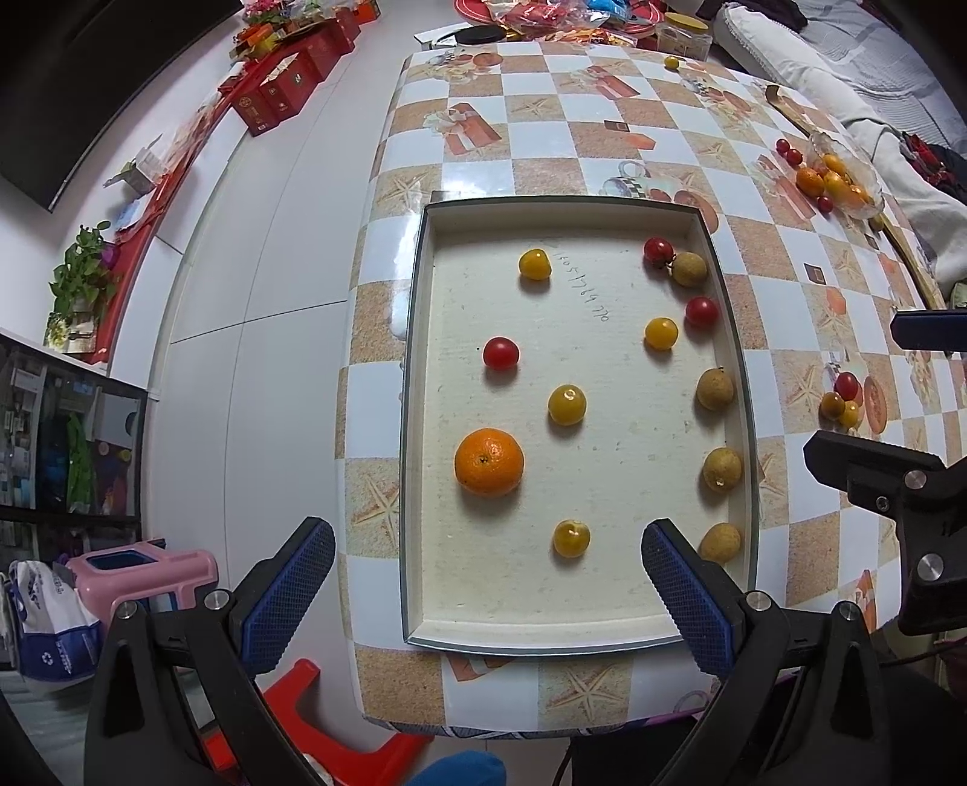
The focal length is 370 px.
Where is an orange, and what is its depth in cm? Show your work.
Position in the image: (488, 462)
Opposite edges: (454, 462), (523, 462)
Apparent size = 523 - 454 = 69 px
Physical size ≈ 3.8 cm
Distance = focal length * physical size / apparent size = 370 * 3.8 / 69 = 20.4 cm
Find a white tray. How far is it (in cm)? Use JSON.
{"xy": [485, 580], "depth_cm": 21.5}
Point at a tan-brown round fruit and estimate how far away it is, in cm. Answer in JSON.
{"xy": [723, 465], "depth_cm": 19.1}
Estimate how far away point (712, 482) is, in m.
0.197
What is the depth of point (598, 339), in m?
0.237
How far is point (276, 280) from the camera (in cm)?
97.9
